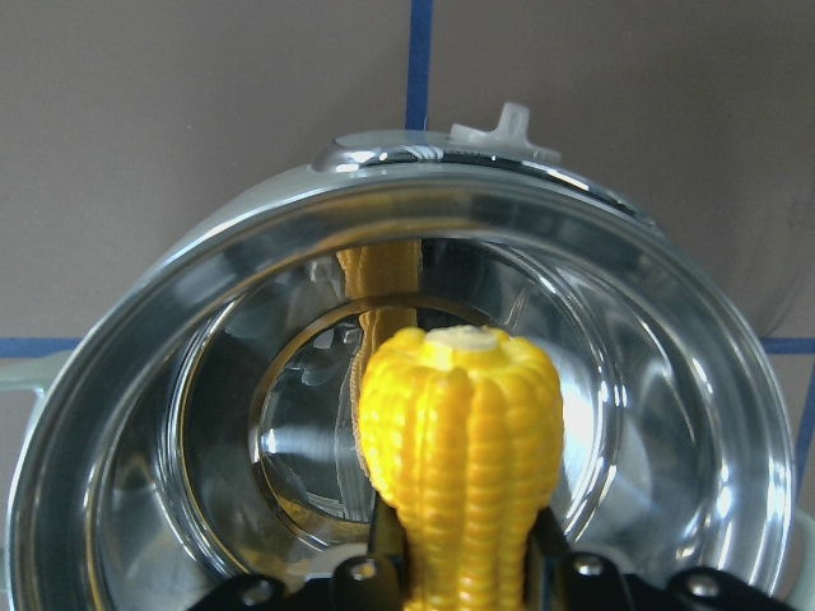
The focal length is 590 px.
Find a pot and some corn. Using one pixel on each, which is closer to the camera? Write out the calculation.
Pot: at (187, 461), depth: about 24.2 cm
Corn: at (462, 404), depth: about 12.3 cm
Depths: 12.3 < 24.2
Answer: corn
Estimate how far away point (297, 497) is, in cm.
27.6
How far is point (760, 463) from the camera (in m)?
0.19
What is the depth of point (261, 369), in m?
0.26
